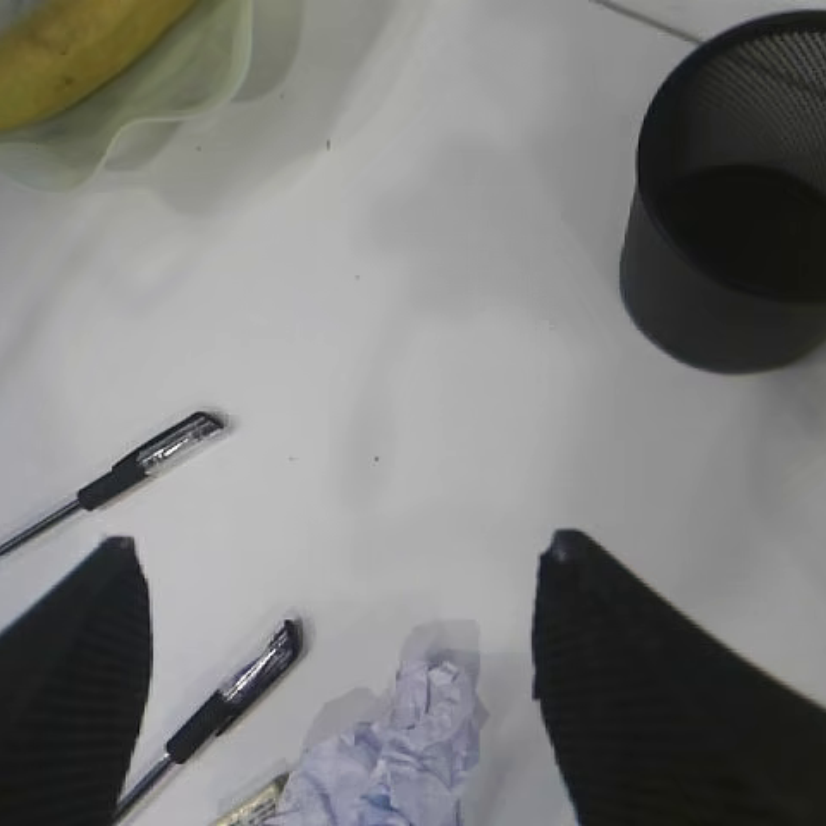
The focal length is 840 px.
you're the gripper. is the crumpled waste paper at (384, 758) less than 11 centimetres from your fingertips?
No.
